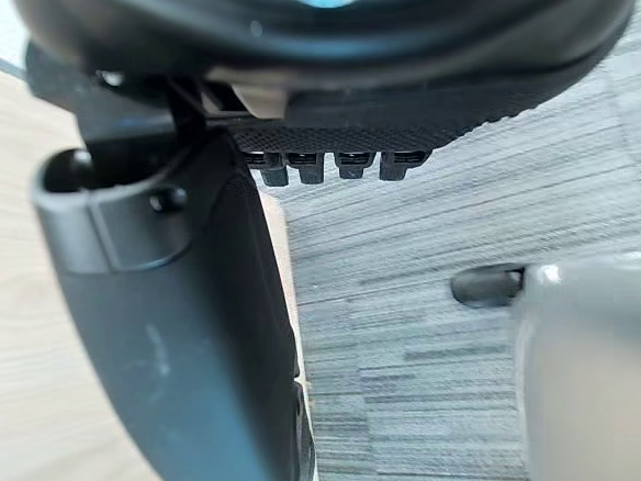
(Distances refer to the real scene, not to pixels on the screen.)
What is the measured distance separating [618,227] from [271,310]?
0.597 metres

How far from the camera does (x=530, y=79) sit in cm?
5.1

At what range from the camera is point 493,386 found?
0.516m

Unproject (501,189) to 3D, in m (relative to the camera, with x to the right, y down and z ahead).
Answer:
(0.302, -0.086, 0.546)

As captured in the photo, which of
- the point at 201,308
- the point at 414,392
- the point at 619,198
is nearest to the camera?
the point at 201,308

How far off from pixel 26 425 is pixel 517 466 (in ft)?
2.022

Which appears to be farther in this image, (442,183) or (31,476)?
(442,183)

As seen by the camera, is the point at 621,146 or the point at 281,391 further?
the point at 621,146

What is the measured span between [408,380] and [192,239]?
606 millimetres

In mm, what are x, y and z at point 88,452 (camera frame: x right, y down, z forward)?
(-208, 191, 300)

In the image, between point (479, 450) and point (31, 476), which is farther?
point (479, 450)

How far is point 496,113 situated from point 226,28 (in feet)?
0.157

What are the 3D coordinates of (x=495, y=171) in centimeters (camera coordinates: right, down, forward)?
(29.6, -11.7, 55.3)

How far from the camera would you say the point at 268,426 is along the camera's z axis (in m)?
0.074

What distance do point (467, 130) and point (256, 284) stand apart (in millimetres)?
54

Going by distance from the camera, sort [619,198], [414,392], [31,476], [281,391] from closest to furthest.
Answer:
[281,391] < [31,476] < [619,198] < [414,392]

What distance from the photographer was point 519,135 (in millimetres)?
543

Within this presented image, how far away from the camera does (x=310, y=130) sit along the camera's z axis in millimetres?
67

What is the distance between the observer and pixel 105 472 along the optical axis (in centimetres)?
30.8

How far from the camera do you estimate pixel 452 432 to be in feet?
1.759

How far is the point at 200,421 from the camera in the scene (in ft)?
0.219

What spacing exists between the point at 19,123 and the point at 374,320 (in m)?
0.546

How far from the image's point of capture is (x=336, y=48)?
0.150 ft
